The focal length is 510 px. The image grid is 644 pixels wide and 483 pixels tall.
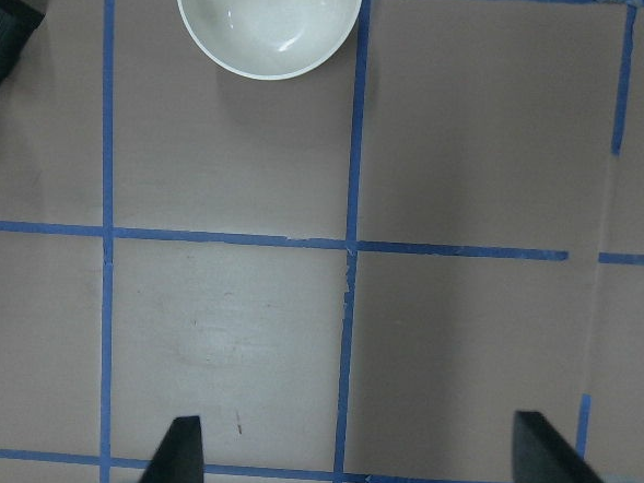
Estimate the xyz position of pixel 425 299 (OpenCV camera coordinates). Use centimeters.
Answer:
(10.2, 5.8, 50.0)

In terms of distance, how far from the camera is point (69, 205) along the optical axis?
49.5 cm

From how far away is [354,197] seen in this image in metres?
0.491

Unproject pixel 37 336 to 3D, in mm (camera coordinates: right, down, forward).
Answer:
(-288, 96, 509)

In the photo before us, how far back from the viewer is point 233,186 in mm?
492

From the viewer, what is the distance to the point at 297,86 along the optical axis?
481 millimetres

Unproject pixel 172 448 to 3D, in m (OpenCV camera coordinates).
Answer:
(-0.037, 0.051, 0.124)

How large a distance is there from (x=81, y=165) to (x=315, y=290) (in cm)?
25.9

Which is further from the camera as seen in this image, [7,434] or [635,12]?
[7,434]

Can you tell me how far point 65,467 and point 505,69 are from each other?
594 mm

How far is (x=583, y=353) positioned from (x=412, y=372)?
0.554ft

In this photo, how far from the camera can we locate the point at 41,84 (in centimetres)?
48.4

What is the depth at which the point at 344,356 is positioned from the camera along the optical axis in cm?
50.7

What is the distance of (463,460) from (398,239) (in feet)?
0.774

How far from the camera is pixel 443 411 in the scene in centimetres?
51.1

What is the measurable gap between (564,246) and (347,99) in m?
0.253

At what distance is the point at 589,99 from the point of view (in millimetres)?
479

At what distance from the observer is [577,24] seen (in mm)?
472

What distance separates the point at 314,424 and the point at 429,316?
6.30 inches

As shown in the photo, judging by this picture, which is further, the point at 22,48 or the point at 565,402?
the point at 565,402
